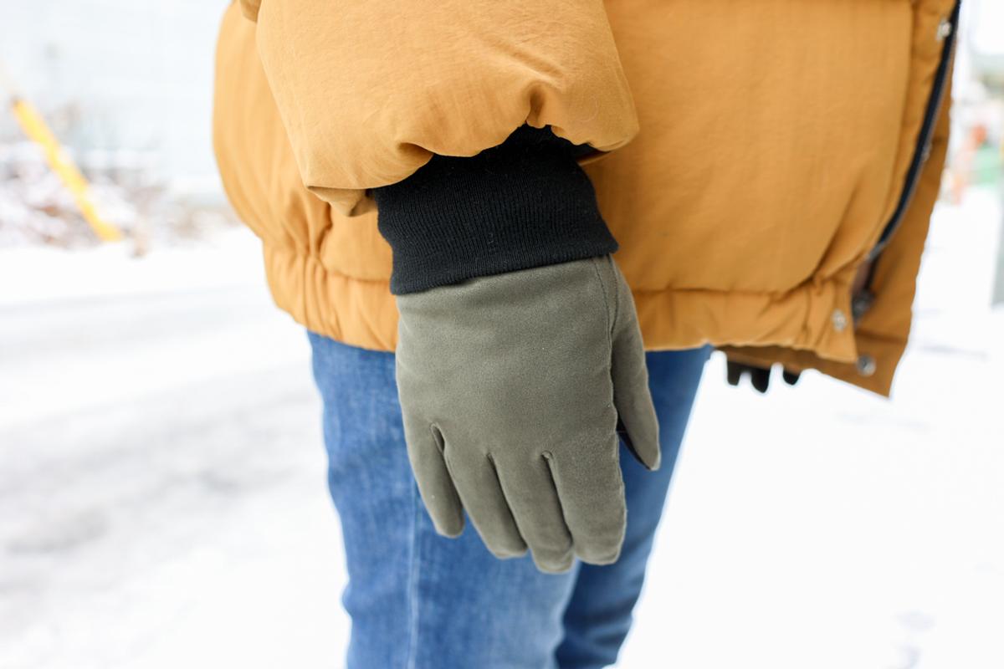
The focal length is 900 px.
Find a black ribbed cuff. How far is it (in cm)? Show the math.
Location: (492, 214)
Edge pixels: (383, 236), (594, 191)
Span in pixels = sqrt((594 - 383)^2 + (236 - 191)^2) = 216 px
True span: about 13.2 cm
Depth = focal length * true span / span in pixels = 900 * 13.2 / 216 = 55.0 cm
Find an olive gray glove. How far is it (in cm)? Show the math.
Location: (526, 406)
Edge pixels: (511, 274), (547, 569)
Span in pixels = sqrt((547 - 511)^2 + (569 - 274)^2) = 297 px
True span: about 19.2 cm
Depth = focal length * true span / span in pixels = 900 * 19.2 / 297 = 58.2 cm
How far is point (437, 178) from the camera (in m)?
0.56
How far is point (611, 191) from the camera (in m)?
0.65
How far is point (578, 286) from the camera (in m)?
0.56
